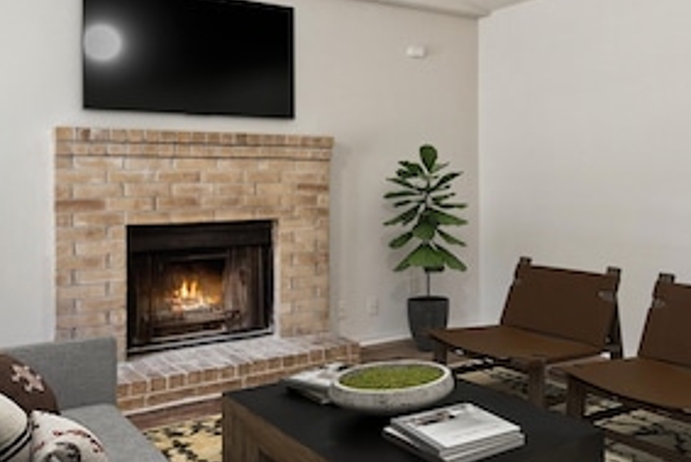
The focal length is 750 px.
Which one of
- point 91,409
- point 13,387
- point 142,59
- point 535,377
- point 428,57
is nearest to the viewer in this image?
point 13,387

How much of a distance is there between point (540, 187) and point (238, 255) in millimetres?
2239

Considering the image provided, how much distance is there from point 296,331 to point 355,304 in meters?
0.55

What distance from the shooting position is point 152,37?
15.5ft

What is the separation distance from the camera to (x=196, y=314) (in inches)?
203

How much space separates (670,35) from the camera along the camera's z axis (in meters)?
4.40

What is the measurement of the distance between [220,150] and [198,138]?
16 cm

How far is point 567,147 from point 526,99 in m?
0.58

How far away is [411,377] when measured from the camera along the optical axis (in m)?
2.87

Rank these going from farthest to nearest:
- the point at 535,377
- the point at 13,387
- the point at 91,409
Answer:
the point at 535,377 → the point at 91,409 → the point at 13,387

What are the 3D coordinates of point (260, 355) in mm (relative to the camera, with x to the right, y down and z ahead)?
(-485, 739, 4756)

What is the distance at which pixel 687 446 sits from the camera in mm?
3314

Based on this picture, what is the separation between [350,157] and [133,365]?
1987 mm

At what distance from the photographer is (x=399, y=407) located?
2714 mm

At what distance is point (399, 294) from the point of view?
18.9 feet

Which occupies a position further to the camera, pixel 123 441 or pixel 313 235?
pixel 313 235

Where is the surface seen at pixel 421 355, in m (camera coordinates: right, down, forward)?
(0.56, 0.87, 5.36)

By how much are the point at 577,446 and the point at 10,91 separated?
3563 millimetres

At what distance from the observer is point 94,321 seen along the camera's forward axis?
182 inches

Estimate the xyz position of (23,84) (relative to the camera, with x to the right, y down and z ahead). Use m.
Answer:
(-1.76, -0.84, 4.44)

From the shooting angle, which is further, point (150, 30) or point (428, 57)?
point (428, 57)

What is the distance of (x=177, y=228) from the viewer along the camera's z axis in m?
4.96

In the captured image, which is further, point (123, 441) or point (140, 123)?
point (140, 123)
